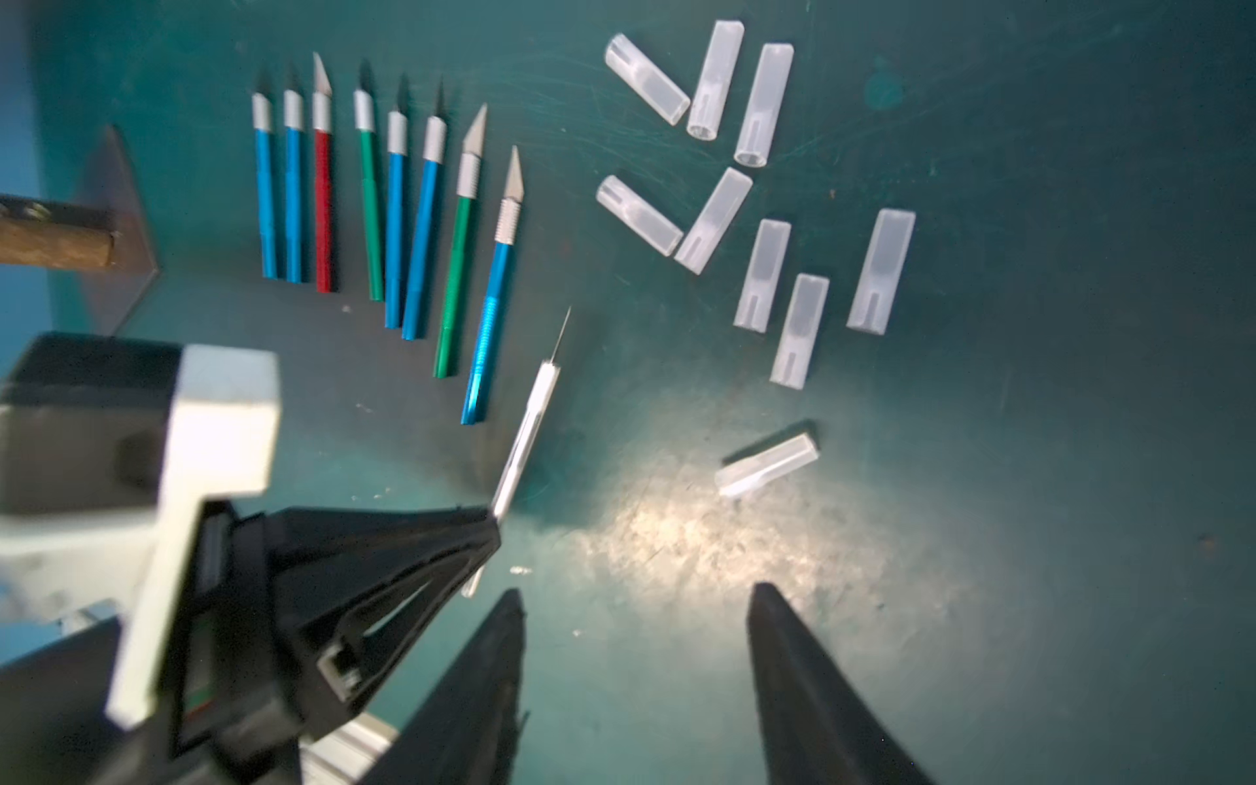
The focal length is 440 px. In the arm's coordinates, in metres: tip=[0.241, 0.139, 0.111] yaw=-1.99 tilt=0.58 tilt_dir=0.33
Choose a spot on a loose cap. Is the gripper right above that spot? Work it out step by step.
Loose cap: pixel (767, 466)
Spot straight below the gripper: (730, 483)
Offset right in the image ≈ 0.015 m
Offset up in the image ≈ 0.009 m
Image right, in the arm's axes = (cos(yaw), sin(yaw)) = (cos(-1.99), sin(-1.99)) = (-0.407, -0.913)
Image up, in the arm's axes = (-sin(yaw), cos(yaw)) = (0.913, -0.407)
Move = offset right × image right + offset up × image up = 0.015 × (-0.407, -0.913) + 0.009 × (0.913, -0.407) = (0.002, -0.017) m
Goal = tip + move = (0.241, 0.139) + (0.002, -0.017) = (0.243, 0.122) m
Length of the move = √(0.002² + (-0.017)²) = 0.017 m
Lined up (within 0.02 m)? 0.017 < 0.02, so yes
